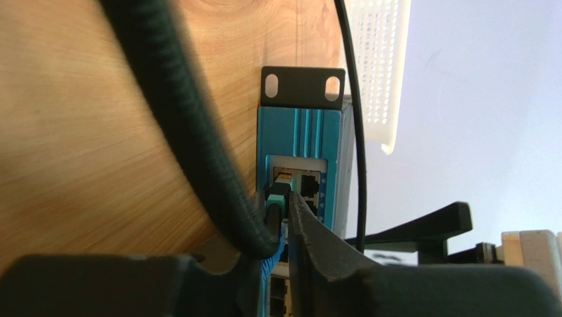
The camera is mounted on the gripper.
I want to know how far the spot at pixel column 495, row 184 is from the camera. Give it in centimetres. 71.8 cm.
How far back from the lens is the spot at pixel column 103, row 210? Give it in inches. 2.6 in.
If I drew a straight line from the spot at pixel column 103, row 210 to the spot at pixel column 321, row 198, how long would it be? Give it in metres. 0.112 m.
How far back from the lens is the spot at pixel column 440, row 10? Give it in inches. 27.5 in.
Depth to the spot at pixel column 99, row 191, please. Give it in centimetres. 6.4 cm.
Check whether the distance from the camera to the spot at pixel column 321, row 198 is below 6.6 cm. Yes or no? No.
